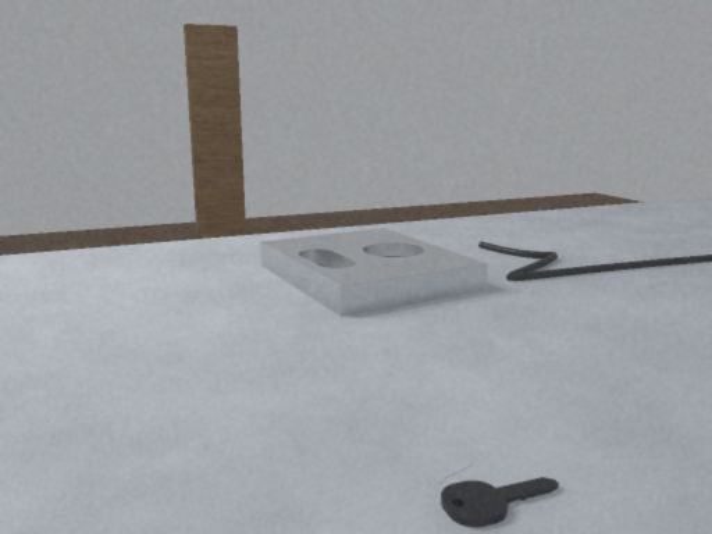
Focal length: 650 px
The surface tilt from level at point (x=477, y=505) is 0 deg.
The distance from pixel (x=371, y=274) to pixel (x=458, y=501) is 21 centimeters.
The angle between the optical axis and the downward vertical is 75 deg.
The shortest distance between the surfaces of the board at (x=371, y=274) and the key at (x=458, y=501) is 18 centimeters.
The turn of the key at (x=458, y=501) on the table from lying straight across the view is 20 deg.
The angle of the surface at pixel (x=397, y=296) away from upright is 0 deg.
